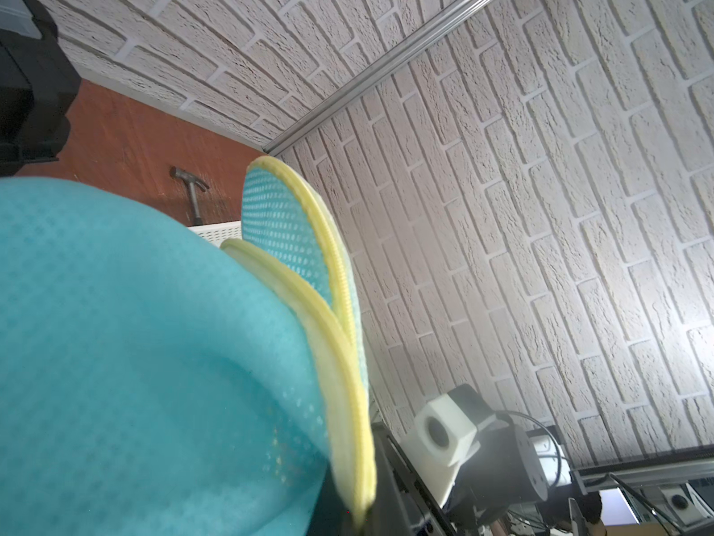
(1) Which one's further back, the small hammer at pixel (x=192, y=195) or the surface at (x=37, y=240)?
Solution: small hammer at pixel (x=192, y=195)
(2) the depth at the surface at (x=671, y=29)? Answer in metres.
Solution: 0.572
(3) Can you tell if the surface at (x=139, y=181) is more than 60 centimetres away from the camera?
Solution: nope
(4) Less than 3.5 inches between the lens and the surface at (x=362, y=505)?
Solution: yep
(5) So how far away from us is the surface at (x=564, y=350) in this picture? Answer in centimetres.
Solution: 67.6
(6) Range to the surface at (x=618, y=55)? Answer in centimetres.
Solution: 60.2
